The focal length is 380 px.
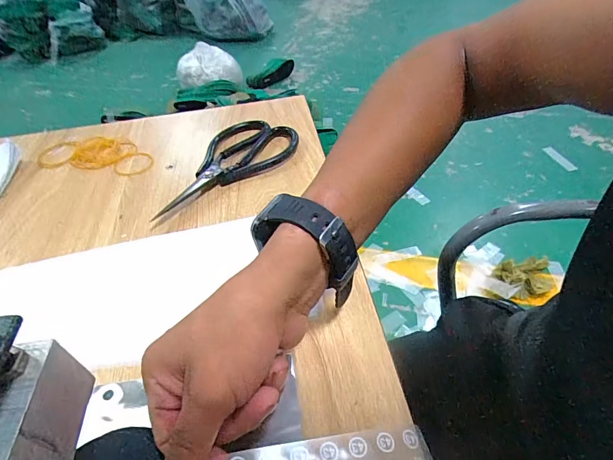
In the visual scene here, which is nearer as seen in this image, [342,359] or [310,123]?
[342,359]

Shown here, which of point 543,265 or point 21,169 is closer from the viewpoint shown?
point 21,169

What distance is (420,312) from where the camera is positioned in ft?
3.814

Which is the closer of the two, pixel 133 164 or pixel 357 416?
pixel 357 416

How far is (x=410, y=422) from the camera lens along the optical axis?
8.83 inches

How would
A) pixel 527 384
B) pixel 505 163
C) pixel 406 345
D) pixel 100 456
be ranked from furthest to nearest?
pixel 505 163 → pixel 406 345 → pixel 527 384 → pixel 100 456

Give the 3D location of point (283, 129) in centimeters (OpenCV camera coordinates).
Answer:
(-2.8, -12.1, 45.8)

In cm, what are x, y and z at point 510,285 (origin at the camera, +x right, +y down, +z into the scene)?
(62.0, 17.0, 116.0)

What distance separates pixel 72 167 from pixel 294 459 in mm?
415

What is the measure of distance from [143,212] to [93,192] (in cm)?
7.2

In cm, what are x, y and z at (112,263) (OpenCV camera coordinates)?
(-16.6, 2.9, 32.9)

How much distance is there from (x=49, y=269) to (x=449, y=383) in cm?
41.5

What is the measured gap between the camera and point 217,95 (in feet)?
6.845

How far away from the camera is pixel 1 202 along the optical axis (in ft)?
1.335

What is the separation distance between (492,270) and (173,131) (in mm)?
1083

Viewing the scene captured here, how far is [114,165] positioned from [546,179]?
1594 mm

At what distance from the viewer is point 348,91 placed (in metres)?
2.345

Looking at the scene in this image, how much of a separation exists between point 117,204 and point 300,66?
2.587m

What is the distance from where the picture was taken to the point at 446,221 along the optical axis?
145.2 cm

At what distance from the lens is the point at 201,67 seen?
2.339 meters

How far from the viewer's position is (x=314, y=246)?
0.213m

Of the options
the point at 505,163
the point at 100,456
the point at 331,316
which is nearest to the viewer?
the point at 100,456

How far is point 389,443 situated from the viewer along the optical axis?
0.693ft
